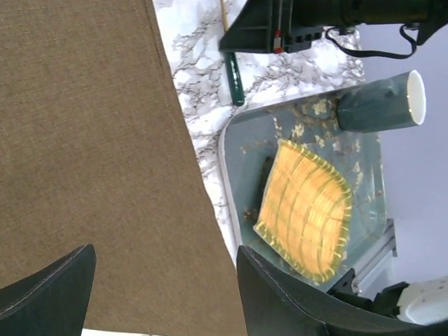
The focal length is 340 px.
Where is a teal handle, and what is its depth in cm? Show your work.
Pixel: (231, 65)
Endpoints: (229, 53), (239, 105)
Size in pixels = √((239 − 229)² + (105 − 53)²) = 53 px
True size ≈ 6.3 cm
Distance from the camera = focal length × true size ÷ size in pixels = 340 × 6.3 ÷ 53 = 40.4 cm
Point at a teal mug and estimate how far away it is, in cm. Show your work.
Pixel: (393, 102)
Endpoints: (377, 80), (385, 129)
Size in pixels = √((385 − 377)² + (129 − 80)²) = 50 px
True size ≈ 7.8 cm
Distance from the camera = focal length × true size ÷ size in pixels = 340 × 7.8 ÷ 50 = 53.0 cm
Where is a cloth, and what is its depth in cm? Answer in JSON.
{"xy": [47, 145], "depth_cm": 27.8}
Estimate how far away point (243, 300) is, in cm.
13.6
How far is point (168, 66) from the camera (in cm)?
35.3
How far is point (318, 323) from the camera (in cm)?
6.5
